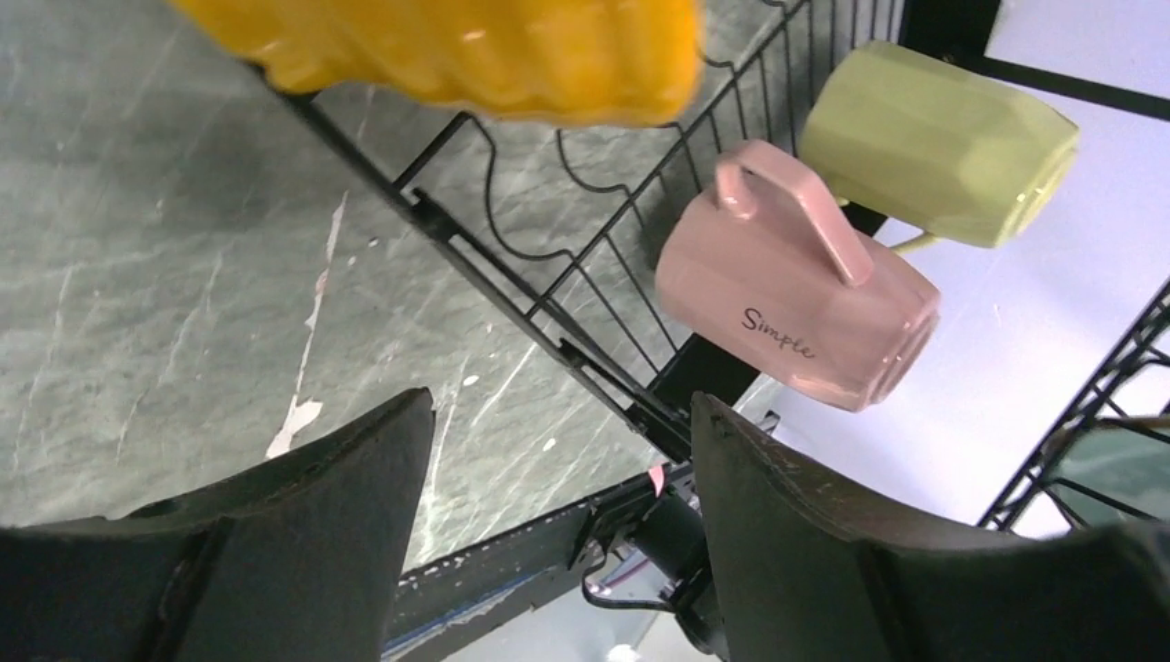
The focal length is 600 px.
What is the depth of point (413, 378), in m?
0.254
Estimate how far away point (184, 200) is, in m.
0.155
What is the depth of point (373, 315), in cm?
22.1
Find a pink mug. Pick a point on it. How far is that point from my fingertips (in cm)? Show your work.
Where the fingertips would meet: pixel (559, 405), depth ≈ 14.9 cm
Pink mug: pixel (777, 282), depth ≈ 25.5 cm
Ahead = object depth − fingertip depth = 25.5 − 14.9 = 10.6 cm
Right of the fingertips ≈ 8.9 cm
Down from the fingertips ≈ -4.0 cm
Straight-line distance = √(ahead² + right² + down²) = √(10.6² + 8.9² + (-4.0)²) = 14.4 cm
